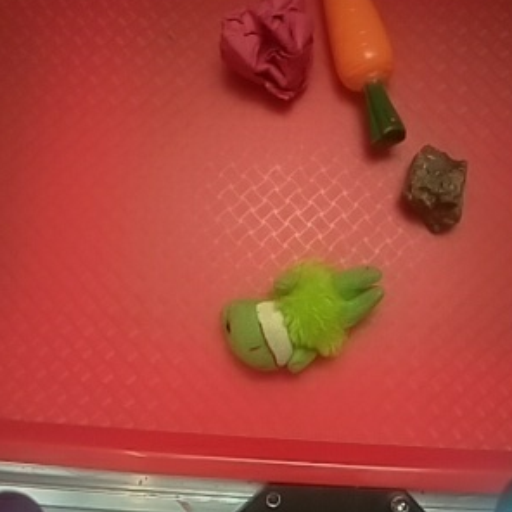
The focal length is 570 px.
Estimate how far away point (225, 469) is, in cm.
27.1
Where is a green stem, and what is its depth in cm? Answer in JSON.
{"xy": [381, 115], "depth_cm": 27.8}
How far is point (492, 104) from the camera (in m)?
0.297
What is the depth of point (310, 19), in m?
0.300
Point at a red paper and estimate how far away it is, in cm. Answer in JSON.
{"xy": [268, 42], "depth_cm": 27.3}
